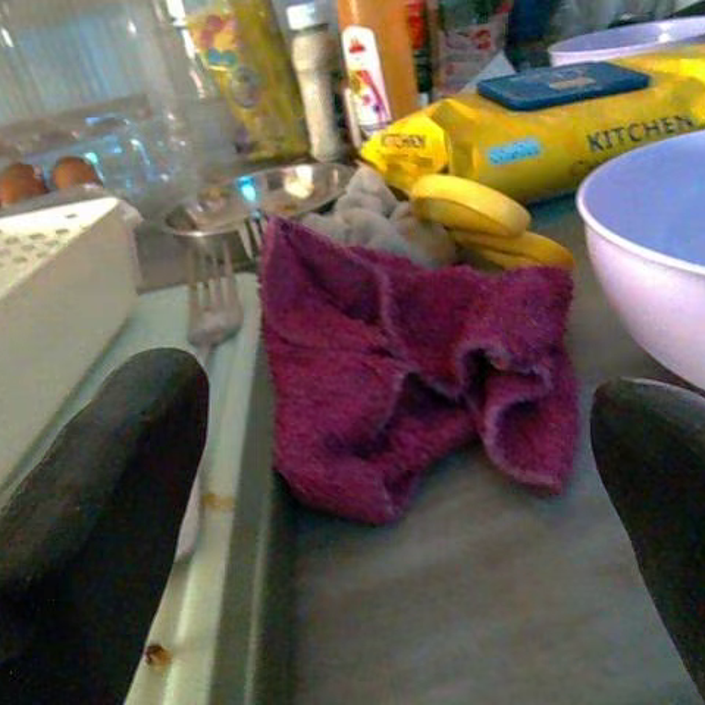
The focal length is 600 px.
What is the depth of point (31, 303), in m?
0.201
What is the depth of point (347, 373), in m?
0.184
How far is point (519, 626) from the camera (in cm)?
13.6
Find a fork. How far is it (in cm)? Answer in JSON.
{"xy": [212, 301], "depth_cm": 27.1}
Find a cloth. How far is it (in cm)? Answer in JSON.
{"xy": [406, 354], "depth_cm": 19.2}
